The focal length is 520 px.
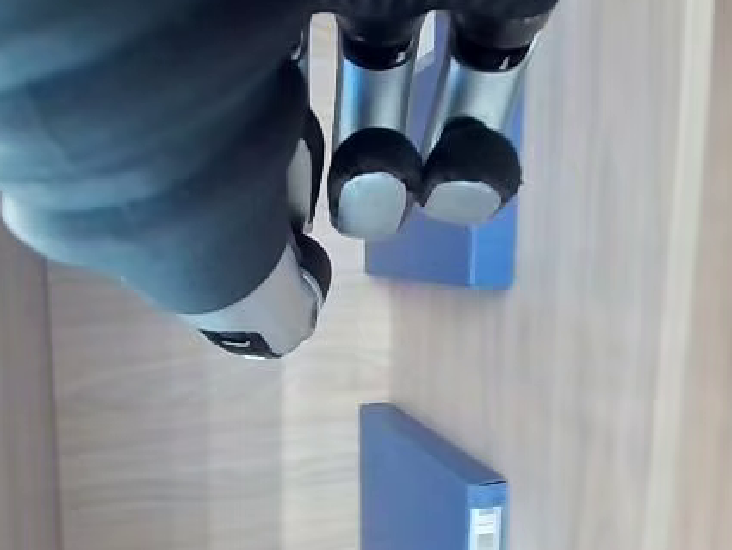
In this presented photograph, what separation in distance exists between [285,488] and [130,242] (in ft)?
1.84

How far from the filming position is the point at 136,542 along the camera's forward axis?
1.614ft

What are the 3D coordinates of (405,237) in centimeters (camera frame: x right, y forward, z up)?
(3.5, 49.5, 3.5)

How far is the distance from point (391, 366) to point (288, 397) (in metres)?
0.13

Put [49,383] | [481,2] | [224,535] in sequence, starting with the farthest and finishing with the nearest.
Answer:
[224,535]
[49,383]
[481,2]

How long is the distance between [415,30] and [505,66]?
22 millimetres

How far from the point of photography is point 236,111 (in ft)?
0.18

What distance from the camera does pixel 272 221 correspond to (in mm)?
75

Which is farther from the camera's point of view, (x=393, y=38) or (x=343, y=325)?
(x=343, y=325)

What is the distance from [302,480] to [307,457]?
0.084ft

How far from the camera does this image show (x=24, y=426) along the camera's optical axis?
1.215ft

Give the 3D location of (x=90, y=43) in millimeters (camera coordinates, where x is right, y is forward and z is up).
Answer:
(-23, 42, 20)

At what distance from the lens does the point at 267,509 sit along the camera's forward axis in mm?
557

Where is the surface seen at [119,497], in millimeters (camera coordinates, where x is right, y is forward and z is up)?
(-245, 484, -222)

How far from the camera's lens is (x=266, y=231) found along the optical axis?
0.248 feet

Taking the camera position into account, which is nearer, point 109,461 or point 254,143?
point 254,143

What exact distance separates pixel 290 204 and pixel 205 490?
516 mm

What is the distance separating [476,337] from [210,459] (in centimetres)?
29.8

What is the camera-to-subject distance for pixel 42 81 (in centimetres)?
4.2

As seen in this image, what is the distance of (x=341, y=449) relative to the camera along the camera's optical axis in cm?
59.5

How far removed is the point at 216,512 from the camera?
20.84 inches

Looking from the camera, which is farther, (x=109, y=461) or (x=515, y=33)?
(x=109, y=461)

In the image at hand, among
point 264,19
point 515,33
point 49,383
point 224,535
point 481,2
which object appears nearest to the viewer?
point 264,19
